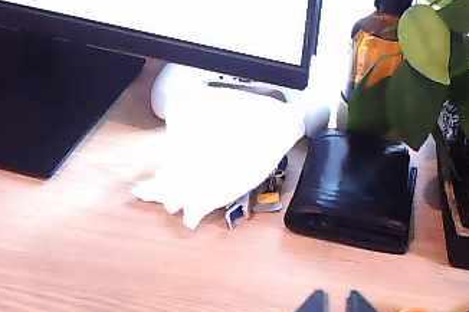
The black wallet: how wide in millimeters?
88

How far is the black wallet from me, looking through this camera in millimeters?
495

